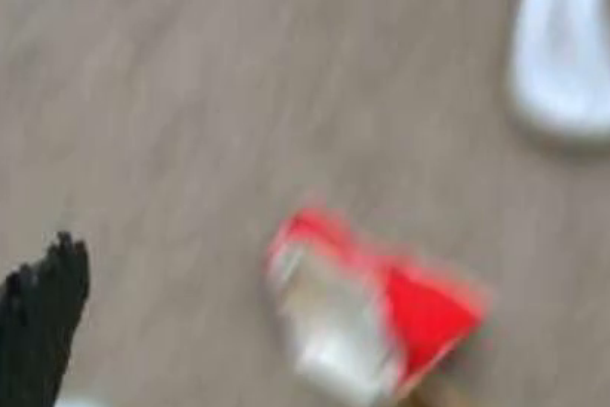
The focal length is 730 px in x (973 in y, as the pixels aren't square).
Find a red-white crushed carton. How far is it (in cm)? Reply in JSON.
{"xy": [373, 314], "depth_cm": 46.3}
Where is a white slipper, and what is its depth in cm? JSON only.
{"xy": [572, 76], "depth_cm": 64.7}
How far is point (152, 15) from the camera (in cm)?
76.2
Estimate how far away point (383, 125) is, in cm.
65.6
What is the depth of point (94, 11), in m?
0.771
